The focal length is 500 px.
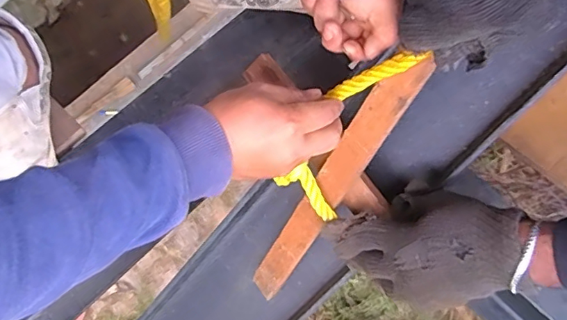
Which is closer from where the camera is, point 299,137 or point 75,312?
point 299,137

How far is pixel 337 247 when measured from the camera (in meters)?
0.499

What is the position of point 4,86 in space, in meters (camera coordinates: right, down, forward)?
(-0.272, -0.072, 0.491)

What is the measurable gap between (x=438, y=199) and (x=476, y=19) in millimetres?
215

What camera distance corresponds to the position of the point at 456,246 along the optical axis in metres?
0.432

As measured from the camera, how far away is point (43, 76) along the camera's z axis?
56.5cm

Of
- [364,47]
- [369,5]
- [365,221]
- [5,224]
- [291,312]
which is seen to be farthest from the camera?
[291,312]

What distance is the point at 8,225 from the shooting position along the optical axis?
0.291 m

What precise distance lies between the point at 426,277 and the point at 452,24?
9.25 inches

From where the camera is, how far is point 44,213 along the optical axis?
30.8 centimetres

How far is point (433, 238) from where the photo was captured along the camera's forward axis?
1.450ft

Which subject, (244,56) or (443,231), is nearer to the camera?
(443,231)

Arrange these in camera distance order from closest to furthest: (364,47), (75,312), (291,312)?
(364,47)
(291,312)
(75,312)

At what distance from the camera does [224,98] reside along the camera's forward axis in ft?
1.324

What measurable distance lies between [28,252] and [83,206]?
44mm

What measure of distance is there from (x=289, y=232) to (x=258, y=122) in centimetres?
19.6

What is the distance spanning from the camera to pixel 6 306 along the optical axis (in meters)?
0.286

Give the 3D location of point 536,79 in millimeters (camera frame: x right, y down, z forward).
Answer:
(247, -79, 493)

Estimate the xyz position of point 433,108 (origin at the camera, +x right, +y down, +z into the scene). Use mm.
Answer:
(158, -55, 532)

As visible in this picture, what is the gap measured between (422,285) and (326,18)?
25.0 cm

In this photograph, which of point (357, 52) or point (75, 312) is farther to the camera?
point (75, 312)

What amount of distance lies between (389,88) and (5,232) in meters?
0.305

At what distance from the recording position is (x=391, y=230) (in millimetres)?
464
